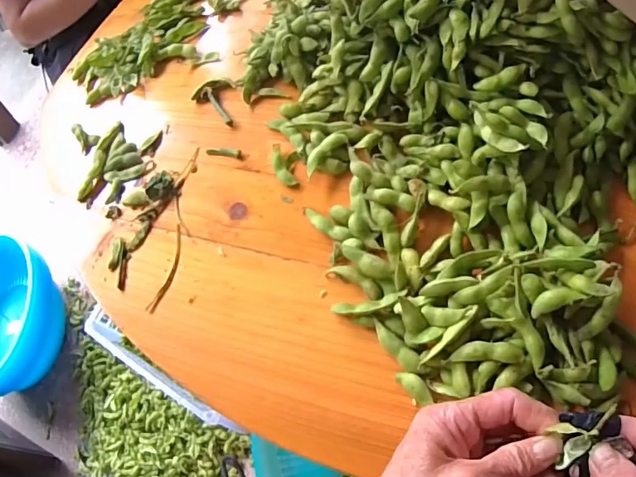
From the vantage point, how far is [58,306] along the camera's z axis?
115.9 centimetres

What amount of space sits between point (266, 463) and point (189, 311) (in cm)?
13.1

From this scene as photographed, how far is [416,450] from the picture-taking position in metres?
0.237

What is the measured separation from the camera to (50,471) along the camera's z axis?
1062mm

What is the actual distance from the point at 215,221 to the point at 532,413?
0.284 meters

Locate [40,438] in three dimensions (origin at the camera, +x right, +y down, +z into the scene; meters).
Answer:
(-0.755, 0.479, 1.114)

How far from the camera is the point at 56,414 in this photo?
1144 mm

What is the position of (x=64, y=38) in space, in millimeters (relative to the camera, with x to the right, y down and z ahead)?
(-486, -370, 809)

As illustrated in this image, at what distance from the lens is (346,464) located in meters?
0.309

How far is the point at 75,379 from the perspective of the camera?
118.0cm

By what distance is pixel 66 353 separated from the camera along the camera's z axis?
121.3cm

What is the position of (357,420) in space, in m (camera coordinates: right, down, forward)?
(0.024, 0.121, 0.325)

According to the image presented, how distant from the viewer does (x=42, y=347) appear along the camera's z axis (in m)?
1.102

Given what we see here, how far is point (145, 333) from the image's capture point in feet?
1.256
